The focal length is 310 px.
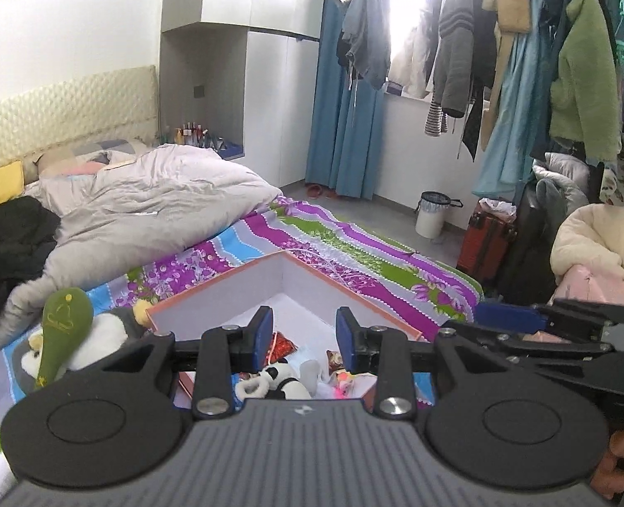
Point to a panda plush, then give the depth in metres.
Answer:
(282, 377), 0.448 metres

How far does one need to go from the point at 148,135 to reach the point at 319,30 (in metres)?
1.510

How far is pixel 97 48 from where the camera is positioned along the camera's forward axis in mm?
1227

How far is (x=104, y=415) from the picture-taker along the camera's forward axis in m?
0.049

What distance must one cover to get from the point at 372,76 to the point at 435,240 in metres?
1.294

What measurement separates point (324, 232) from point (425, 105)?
1637mm

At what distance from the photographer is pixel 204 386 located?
0.222ft

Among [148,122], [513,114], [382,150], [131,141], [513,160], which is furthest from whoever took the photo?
[382,150]

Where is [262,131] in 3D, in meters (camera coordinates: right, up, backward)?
(-0.346, 0.852, -2.043)

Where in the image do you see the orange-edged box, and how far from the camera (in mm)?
[222, 300], 586 mm

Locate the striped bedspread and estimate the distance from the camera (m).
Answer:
(347, 247), 0.895 m

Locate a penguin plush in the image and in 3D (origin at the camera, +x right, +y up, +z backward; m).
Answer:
(97, 337), at (-0.350, -0.143, -0.407)

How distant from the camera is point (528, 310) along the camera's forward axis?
0.174 metres

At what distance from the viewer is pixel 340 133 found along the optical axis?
7.629 ft

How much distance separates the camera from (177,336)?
0.530 metres

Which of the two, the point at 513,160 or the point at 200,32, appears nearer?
the point at 513,160

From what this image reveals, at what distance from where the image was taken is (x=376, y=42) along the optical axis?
119.7 centimetres

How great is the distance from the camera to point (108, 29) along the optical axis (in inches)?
47.44

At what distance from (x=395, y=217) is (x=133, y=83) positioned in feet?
7.007

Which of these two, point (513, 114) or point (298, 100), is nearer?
point (513, 114)

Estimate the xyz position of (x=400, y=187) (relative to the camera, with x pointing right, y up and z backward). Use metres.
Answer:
(0.715, 0.527, -2.405)

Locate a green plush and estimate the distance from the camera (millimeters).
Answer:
(58, 329), 360 millimeters
